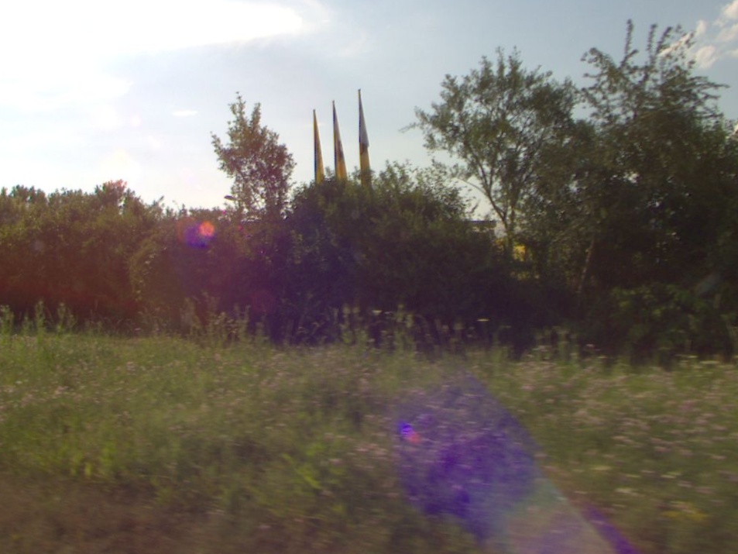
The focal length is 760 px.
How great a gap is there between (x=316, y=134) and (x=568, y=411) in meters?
32.7

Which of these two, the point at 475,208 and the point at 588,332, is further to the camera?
the point at 475,208

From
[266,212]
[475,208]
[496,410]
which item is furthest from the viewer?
[266,212]

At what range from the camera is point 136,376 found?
8343 millimetres

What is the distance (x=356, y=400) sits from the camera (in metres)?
5.92

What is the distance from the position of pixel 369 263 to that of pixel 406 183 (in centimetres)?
250

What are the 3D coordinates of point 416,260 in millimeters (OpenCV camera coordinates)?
(780, -264, 13076)

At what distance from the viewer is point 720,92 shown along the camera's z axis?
11926 mm

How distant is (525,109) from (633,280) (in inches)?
147

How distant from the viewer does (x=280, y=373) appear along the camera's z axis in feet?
23.7

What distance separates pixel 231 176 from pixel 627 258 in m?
8.25

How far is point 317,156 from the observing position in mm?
37221

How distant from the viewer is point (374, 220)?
14609 mm

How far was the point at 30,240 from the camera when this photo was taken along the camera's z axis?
67.5 feet

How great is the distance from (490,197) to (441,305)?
403cm

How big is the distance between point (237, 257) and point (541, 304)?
5621 mm

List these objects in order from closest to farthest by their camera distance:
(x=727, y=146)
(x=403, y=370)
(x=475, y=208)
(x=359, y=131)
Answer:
(x=403, y=370), (x=475, y=208), (x=727, y=146), (x=359, y=131)

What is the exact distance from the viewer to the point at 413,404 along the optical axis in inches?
218

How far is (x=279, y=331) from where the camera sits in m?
15.3

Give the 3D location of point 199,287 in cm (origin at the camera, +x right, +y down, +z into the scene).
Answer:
(-352, 22, 1545)

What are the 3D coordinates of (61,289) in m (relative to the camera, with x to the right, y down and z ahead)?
(-8.43, 0.32, 20.09)

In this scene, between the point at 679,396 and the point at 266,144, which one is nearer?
the point at 679,396
